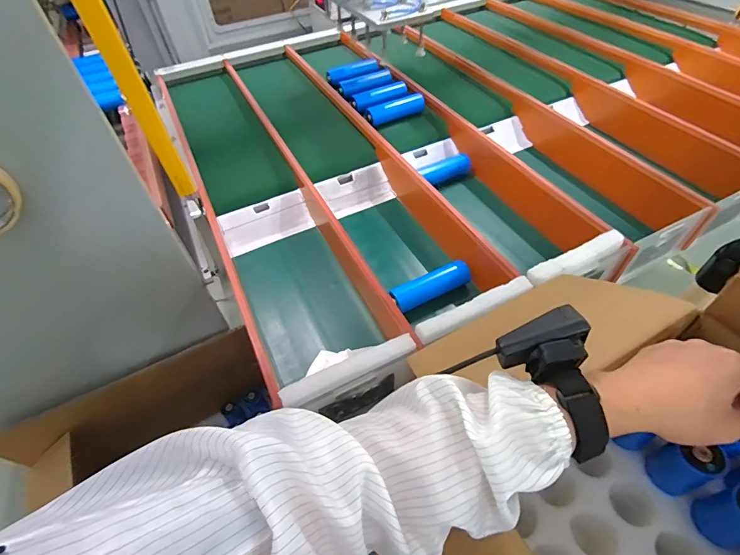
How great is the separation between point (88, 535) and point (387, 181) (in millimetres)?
728

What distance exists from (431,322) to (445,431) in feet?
0.714

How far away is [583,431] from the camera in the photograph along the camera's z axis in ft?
0.899

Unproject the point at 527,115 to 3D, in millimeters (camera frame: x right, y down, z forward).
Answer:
(367, -376, 906)

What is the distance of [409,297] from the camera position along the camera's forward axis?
0.601 metres

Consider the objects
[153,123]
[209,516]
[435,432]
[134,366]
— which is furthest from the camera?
[134,366]

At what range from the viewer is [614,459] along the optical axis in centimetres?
39.8

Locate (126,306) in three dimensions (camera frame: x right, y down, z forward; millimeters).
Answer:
(-367, 44, 587)

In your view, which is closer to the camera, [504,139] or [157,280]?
[157,280]

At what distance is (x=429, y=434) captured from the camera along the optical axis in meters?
0.261

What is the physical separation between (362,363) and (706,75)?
3.994 feet

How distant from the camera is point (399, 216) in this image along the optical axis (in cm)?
78.7

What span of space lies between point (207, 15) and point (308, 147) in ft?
2.815

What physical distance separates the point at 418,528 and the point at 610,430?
0.150m

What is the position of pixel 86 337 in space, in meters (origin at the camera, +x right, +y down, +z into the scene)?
(-0.426, 0.090, 0.586)

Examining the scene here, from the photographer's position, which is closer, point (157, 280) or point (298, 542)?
point (298, 542)

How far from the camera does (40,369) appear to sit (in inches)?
23.18

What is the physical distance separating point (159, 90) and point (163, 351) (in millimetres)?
790

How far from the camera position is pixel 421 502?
0.804ft

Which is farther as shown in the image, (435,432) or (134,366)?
(134,366)

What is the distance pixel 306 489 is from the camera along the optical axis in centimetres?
22.6

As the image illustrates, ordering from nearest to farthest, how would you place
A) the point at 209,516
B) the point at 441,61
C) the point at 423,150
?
the point at 209,516
the point at 423,150
the point at 441,61

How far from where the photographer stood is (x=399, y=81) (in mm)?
939
